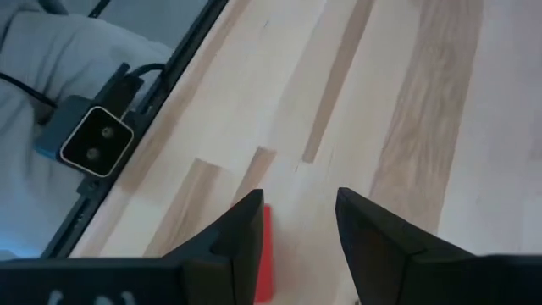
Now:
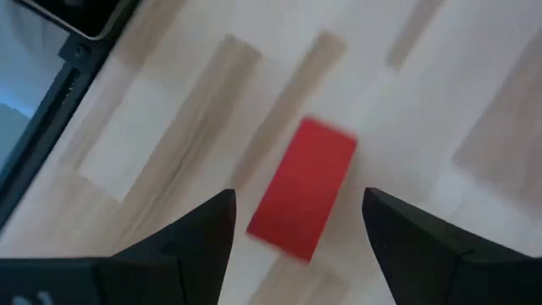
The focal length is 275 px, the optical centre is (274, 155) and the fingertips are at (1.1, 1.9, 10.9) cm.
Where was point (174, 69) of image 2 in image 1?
[159, 188]
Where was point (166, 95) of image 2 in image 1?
[154, 206]
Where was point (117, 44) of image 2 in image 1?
[119, 177]
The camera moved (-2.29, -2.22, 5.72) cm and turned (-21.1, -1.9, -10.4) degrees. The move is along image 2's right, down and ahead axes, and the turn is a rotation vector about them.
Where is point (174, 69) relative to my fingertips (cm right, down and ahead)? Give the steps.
Same point in image 1: (159, 188)
Lens distortion: small
Corrected for the turn = (159, 188) rotated by (21.1, 1.9, 10.4) degrees = (171, 64)
Shift in y = 64 - 69 = -5 px, too small to triangulate
Depth by eye ≈ 14.8 cm
Right of the camera = (x - centre x) × depth / focal length = (174 - 274) × 14.8 / 275 = -5.4 cm
Down from the camera = (y - centre y) × depth / focal length = (69 - 155) × 14.8 / 275 = -4.6 cm
Offset = (right, down, depth) - fingertips = (-5.4, -4.6, 14.8) - (1.1, 1.9, 10.9) = (-6.5, -6.5, 3.9) cm
Between the fingers? no
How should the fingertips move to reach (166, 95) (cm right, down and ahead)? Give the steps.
Same point in image 1: (154, 206)
Lens distortion: small, but the parallax is too slight for a reliable depth
Depth by eye ≈ 14.7 cm
Right of the camera = (x - centre x) × depth / focal length = (166 - 274) × 14.7 / 275 = -5.8 cm
Down from the camera = (y - centre y) × depth / focal length = (95 - 155) × 14.7 / 275 = -3.2 cm
Offset = (right, down, depth) - fingertips = (-5.8, -3.2, 14.7) - (1.1, 1.9, 10.9) = (-6.9, -5.1, 3.8) cm
Between the fingers? no
